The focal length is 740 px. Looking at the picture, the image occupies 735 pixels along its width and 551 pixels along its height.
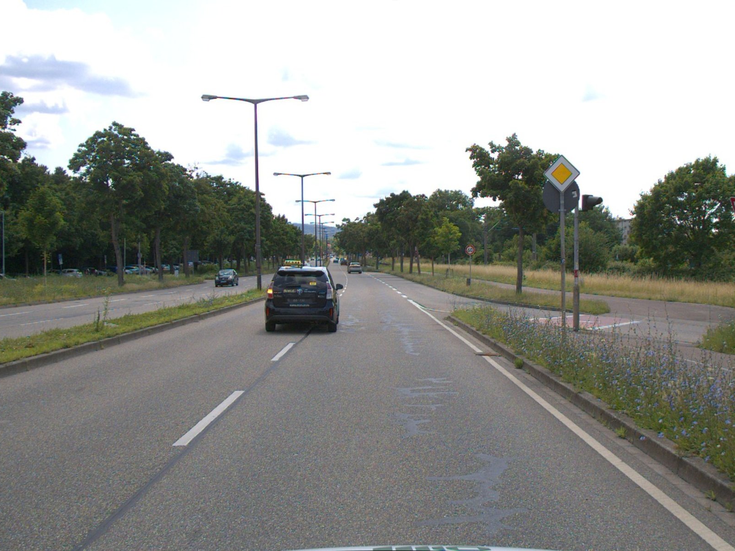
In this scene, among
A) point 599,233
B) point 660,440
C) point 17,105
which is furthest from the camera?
point 599,233

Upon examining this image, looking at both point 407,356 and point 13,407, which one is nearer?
point 13,407

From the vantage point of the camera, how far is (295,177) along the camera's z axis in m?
73.1

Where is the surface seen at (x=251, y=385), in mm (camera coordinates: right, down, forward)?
(-1545, 1412, 9998)

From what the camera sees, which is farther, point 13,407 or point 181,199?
point 181,199

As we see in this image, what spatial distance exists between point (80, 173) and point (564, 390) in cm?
5409

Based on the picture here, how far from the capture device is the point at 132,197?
194ft

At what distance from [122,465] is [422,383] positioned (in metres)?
5.08

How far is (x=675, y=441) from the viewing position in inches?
243

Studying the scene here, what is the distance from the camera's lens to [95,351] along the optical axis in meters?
13.8

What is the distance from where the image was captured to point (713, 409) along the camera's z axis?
5794 millimetres

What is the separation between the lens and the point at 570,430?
7342 millimetres

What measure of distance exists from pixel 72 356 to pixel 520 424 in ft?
27.3

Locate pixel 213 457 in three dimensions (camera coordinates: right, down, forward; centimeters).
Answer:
(-127, 144, 619)

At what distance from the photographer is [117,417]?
7.95m

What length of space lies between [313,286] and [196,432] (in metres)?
10.00

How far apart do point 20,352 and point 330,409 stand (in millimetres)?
5931

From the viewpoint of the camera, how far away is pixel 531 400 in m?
8.92

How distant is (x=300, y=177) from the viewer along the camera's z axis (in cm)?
7314

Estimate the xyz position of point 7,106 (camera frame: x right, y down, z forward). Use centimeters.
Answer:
(-1546, -692, 3233)

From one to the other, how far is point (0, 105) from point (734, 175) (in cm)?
6015

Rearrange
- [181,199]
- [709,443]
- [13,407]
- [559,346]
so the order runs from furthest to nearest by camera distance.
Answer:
[181,199] → [559,346] → [13,407] → [709,443]

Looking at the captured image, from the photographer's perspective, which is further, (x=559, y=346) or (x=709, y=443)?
(x=559, y=346)
